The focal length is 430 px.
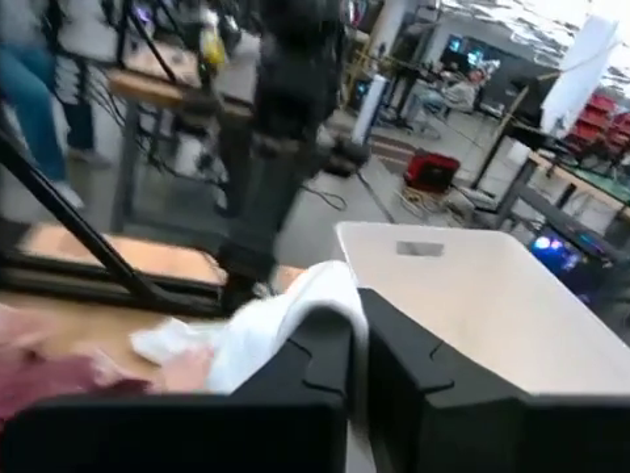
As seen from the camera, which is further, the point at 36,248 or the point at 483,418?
the point at 36,248

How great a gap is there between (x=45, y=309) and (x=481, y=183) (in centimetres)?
399.0

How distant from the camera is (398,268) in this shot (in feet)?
2.287

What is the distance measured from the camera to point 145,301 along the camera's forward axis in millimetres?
653

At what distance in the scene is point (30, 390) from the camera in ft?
1.305

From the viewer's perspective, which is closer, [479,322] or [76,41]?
[479,322]

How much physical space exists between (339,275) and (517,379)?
0.632 m

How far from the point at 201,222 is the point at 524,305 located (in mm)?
1916

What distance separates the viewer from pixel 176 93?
5.765 feet

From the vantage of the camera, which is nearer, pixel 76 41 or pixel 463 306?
pixel 463 306

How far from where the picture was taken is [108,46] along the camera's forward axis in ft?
6.224

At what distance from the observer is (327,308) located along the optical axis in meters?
0.089

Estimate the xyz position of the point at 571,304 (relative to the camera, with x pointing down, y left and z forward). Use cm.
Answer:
(8.9, -33.6, 56.3)

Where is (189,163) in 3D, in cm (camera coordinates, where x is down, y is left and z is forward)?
(-44.8, 77.2, 262.5)

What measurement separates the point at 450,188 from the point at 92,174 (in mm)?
3038

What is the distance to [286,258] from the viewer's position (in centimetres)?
239.5

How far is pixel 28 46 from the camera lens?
1876 mm

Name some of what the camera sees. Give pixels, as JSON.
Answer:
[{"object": "white garment", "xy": [284, 330]}]
